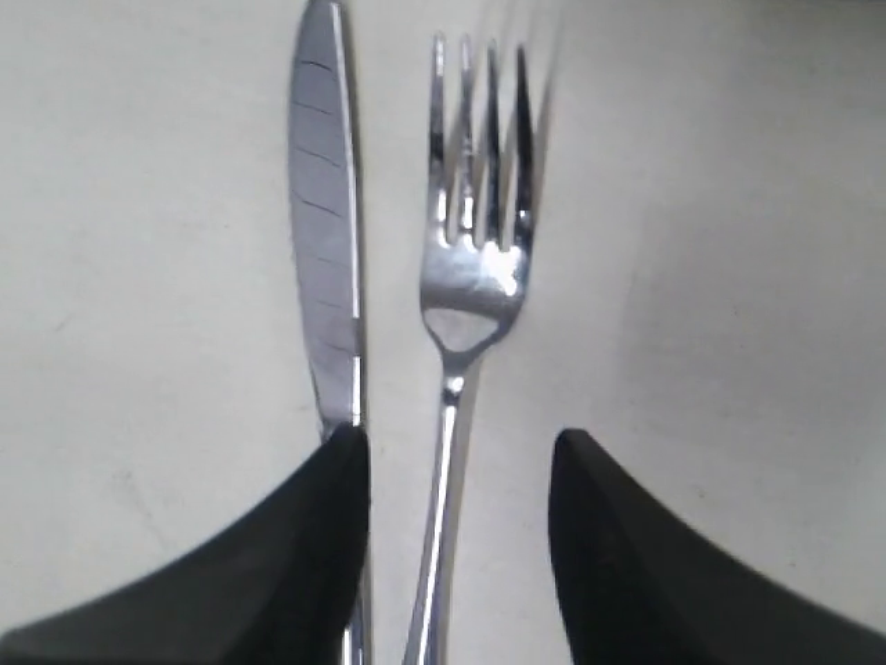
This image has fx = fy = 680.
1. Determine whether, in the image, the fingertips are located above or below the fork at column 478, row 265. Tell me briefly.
In the image, the fingertips are below the fork at column 478, row 265.
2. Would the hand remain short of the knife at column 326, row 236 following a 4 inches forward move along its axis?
Nope.
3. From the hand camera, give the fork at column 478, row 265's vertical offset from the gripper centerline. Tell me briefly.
Move 1.1 inches up.
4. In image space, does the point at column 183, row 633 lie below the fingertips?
Yep.
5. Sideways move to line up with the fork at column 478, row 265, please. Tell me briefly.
Roughly 0.3 inches to the right for the fork at column 478, row 265.
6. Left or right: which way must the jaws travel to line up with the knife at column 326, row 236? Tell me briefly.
For the knife at column 326, row 236, it's left.
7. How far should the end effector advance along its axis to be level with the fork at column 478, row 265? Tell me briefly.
About 2.0 inches along the axis.
